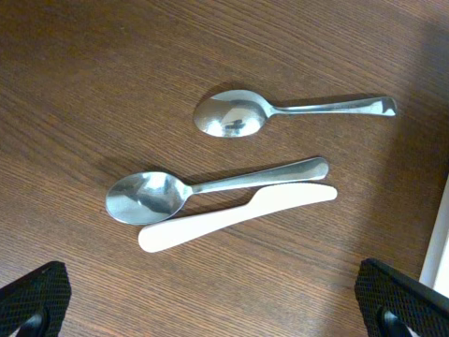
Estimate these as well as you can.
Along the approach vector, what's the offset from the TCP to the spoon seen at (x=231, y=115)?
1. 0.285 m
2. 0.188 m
2. 0.188 m
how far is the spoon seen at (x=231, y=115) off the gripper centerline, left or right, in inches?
Right 0.6 in
